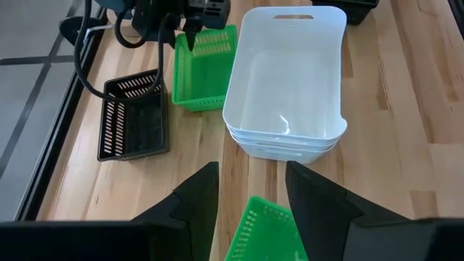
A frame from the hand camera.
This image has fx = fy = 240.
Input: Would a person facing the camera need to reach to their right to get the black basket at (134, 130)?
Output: Yes.
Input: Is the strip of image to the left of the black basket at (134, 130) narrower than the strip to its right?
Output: Yes.
